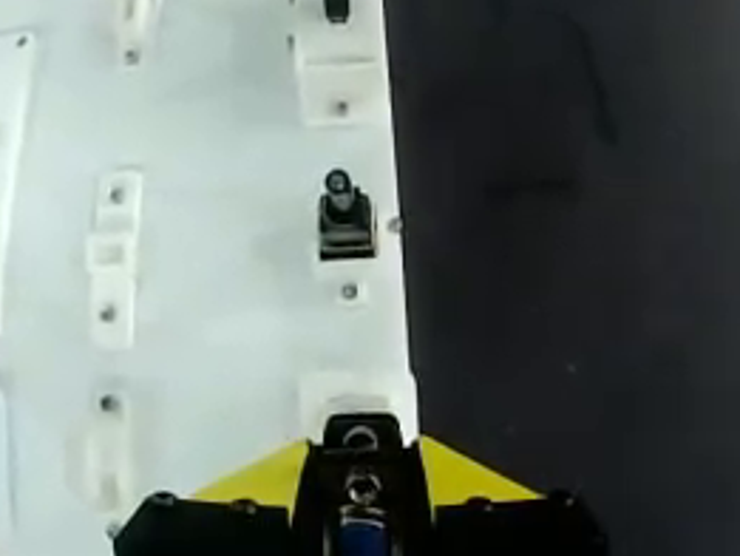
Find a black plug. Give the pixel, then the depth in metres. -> (x=341, y=217), 0.166 metres
